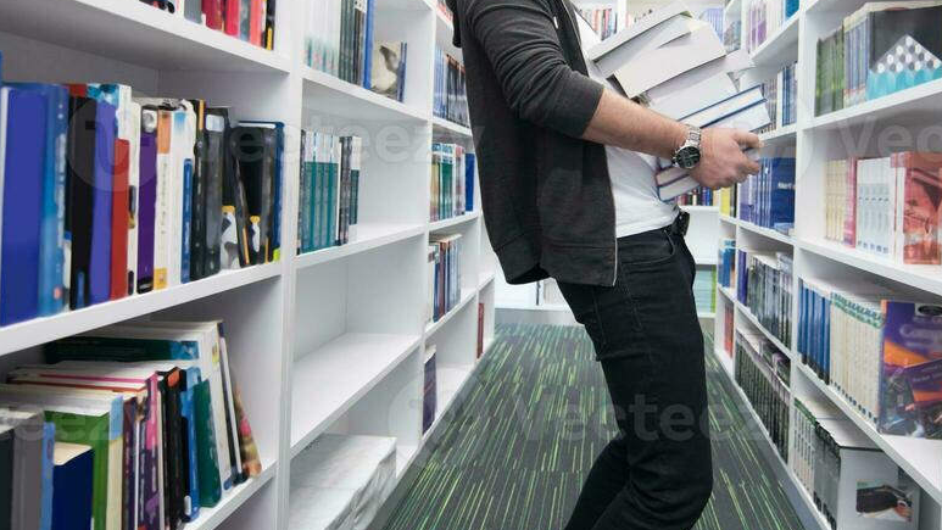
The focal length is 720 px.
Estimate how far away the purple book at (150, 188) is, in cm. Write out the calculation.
Edge pixels: (151, 107), (143, 292)
True size ≈ 24.1 cm
Apparent size = sqrt((151 - 143)^2 + (292 - 107)^2) = 185 px
Depth = focal length * true size / apparent size = 720 * 24.1 / 185 = 93.8 cm
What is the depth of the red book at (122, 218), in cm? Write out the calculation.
Edge pixels: (123, 138), (120, 298)
True size ≈ 19.6 cm
Apparent size = sqrt((123 - 120)^2 + (298 - 138)^2) = 160 px
Depth = focal length * true size / apparent size = 720 * 19.6 / 160 = 88.2 cm
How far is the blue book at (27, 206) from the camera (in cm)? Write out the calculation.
Edge pixels: (29, 84), (18, 322)
True size ≈ 24.3 cm
Apparent size = sqrt((29 - 18)^2 + (322 - 84)^2) = 238 px
Depth = focal length * true size / apparent size = 720 * 24.3 / 238 = 73.5 cm
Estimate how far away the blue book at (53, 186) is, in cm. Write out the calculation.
Edge pixels: (55, 85), (51, 315)
True size ≈ 24.7 cm
Apparent size = sqrt((55 - 51)^2 + (315 - 85)^2) = 230 px
Depth = focal length * true size / apparent size = 720 * 24.7 / 230 = 77.3 cm
